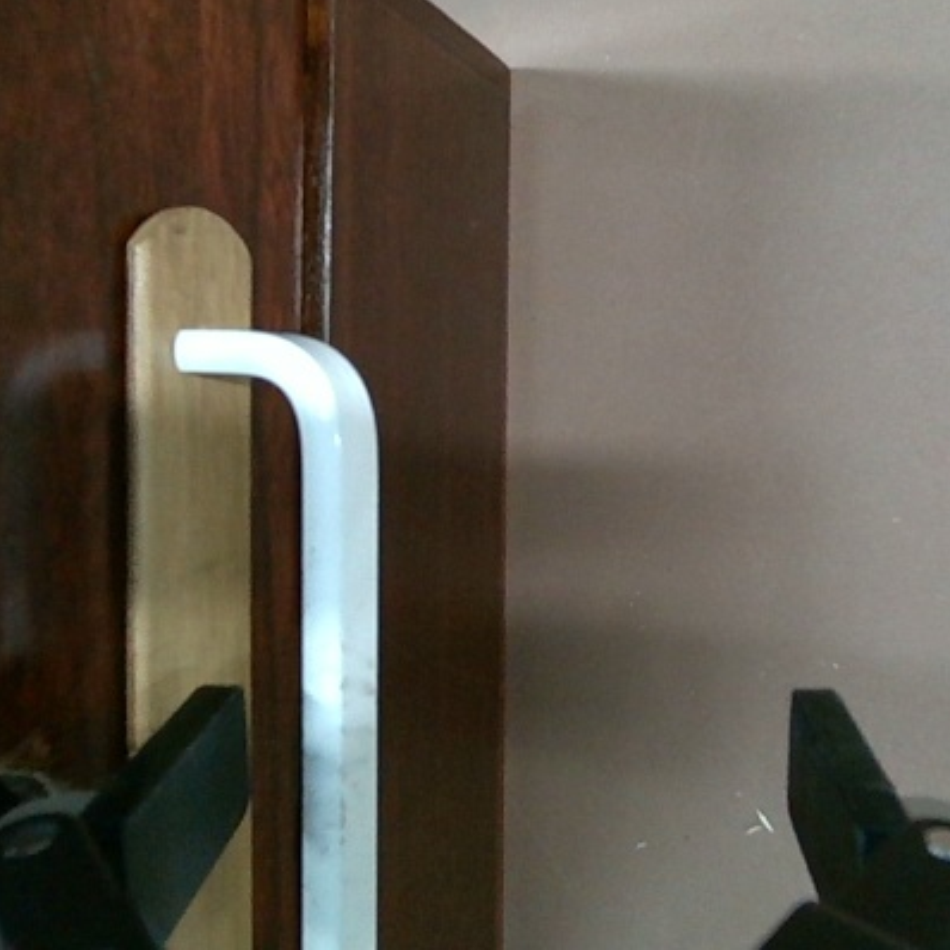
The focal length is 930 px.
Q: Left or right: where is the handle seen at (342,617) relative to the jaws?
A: Compared with the jaws, the handle seen at (342,617) is off to the left.
